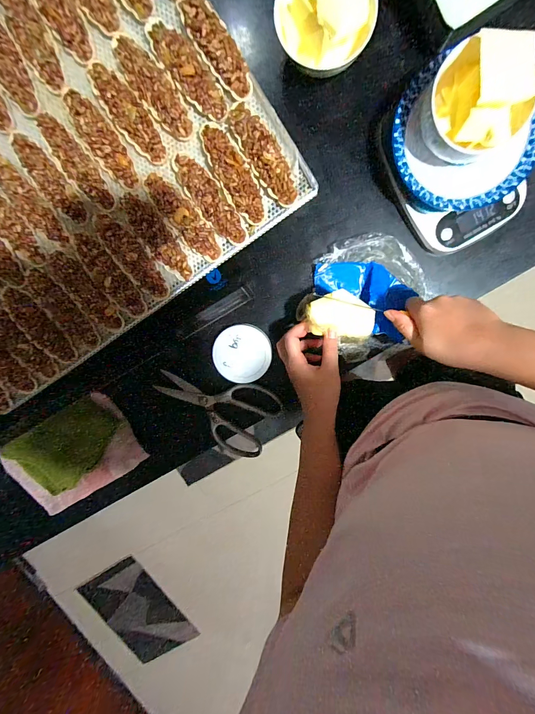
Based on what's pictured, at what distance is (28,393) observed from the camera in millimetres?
366

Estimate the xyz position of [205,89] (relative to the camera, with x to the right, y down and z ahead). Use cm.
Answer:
(-5.9, -25.5, 28.5)

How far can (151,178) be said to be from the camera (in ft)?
1.00

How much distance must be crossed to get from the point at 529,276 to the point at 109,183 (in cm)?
163.5

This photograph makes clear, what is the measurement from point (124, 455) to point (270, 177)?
48.1 cm

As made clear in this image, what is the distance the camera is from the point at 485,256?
0.42m

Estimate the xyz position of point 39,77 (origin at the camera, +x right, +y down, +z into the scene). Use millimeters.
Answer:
(-220, -271, 293)

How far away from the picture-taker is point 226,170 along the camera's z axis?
0.955 ft

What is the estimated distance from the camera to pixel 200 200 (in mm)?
302

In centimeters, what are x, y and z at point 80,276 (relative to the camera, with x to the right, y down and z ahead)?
(-20.2, -8.8, 33.0)

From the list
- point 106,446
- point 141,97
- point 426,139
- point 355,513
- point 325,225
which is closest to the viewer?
point 355,513

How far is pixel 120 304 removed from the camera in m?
0.33

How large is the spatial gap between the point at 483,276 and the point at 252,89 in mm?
380

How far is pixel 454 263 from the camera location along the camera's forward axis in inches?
16.73

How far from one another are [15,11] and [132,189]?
0.18 m

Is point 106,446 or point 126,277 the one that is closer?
point 126,277

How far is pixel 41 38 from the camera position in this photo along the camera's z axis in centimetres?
28.4

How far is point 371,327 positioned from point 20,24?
1.537 feet

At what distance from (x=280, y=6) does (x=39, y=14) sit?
24.9 cm

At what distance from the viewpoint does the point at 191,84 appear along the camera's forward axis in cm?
28.3

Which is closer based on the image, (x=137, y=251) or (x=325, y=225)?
(x=137, y=251)

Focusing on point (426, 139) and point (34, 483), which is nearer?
point (426, 139)

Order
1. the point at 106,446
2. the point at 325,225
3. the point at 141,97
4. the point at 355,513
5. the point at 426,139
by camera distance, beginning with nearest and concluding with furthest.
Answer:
the point at 355,513
the point at 141,97
the point at 426,139
the point at 325,225
the point at 106,446
